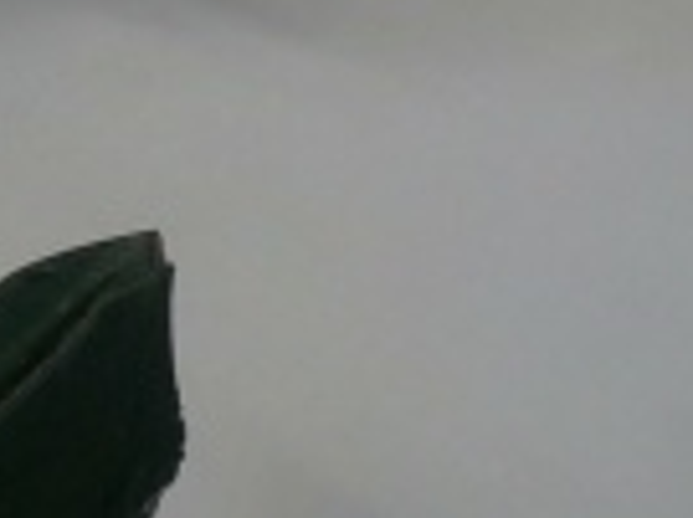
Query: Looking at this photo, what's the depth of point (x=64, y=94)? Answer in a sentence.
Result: The distance from the camera to point (x=64, y=94) is 297 millimetres.
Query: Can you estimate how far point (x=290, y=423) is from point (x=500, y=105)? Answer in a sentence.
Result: Point (x=500, y=105) and point (x=290, y=423) are 105 millimetres apart.
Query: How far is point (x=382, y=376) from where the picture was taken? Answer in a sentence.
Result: In camera coordinates, point (x=382, y=376) has a depth of 217 millimetres.
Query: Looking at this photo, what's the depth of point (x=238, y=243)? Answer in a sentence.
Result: The z-distance from the camera to point (x=238, y=243) is 249 millimetres.
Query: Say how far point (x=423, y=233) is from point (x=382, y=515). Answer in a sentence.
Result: distance from point (x=423, y=233) to point (x=382, y=515) is roughly 71 millimetres
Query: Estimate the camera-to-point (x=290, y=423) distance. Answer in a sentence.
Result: Point (x=290, y=423) lies at roughly 212 millimetres from the camera.
